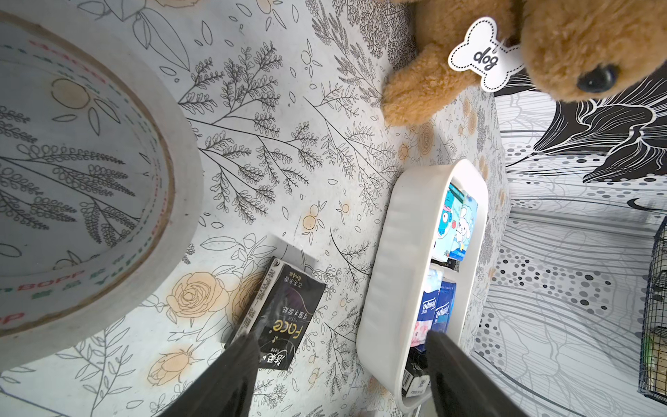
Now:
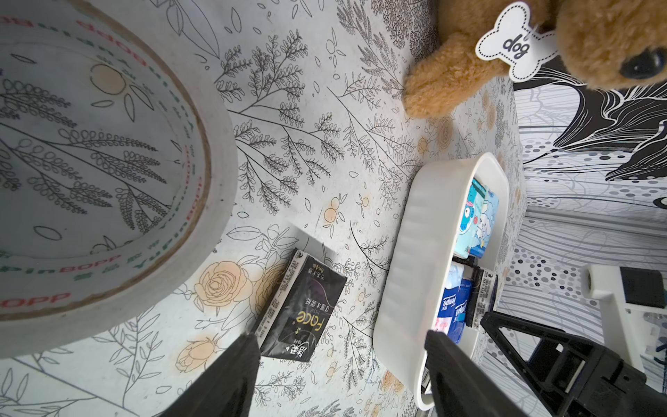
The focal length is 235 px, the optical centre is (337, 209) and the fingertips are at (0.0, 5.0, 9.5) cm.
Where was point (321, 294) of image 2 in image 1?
[298, 302]
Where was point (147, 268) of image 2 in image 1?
[108, 284]
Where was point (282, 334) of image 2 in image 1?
[259, 343]
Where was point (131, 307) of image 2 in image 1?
[91, 324]
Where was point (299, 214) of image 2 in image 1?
[277, 223]
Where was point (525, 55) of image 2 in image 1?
[495, 66]
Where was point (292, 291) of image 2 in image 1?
[269, 300]
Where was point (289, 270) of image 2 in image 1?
[266, 278]
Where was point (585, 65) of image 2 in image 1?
[547, 79]
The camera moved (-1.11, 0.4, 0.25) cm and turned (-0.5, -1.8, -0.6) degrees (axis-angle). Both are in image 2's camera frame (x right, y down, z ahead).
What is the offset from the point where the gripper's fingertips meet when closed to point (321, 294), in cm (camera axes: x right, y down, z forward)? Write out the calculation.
In image 1: (298, 302)
Lens distortion: small
With the camera's turn undone = (298, 302) rotated by (0.5, 1.8, 0.6) degrees = (305, 299)
Disparity in x = 305 - 321 = -16 px
Pixels from centre = 305 - 337 = -32 px
Depth = (focal length · move right - pixels from centre · move ahead) / disparity = (235 · (-1.11) - (-32) · 0.25) / (-16) = (-260.85 - (-8)) / (-16) = -252.85 / (-16) = 15.8 cm
Right of the camera ≈ -1.1 cm
Down from the camera ≈ 5.3 cm
Offset = (right, down, depth) - fingertips = (-1.1, 5.3, 15.8) - (0.0, 5.0, 9.5) = (-1.1, 0.3, 6.3) cm
Would the fingertips close on that exact spot? no
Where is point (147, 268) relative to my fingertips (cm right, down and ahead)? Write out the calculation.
In image 1: (108, 284)
Lens distortion: small
With the camera's turn undone = (108, 284) rotated by (0.5, 1.8, 0.6) degrees = (122, 277)
Disparity in x = 122 - 147 = -25 px
Pixels from centre = 122 - 337 = -215 px
Depth = (focal length · move right - pixels from centre · move ahead) / disparity = (235 · (-1.11) - (-215) · 0.25) / (-25) = (-260.85 - (-53.75)) / (-25) = -207.1 / (-25) = 8.3 cm
Right of the camera ≈ -6.7 cm
Down from the camera ≈ 1.9 cm
Offset = (right, down, depth) - fingertips = (-6.7, 1.9, 8.3) - (0.0, 5.0, 9.5) = (-6.7, -3.1, -1.2) cm
Would the fingertips close on that exact spot? no
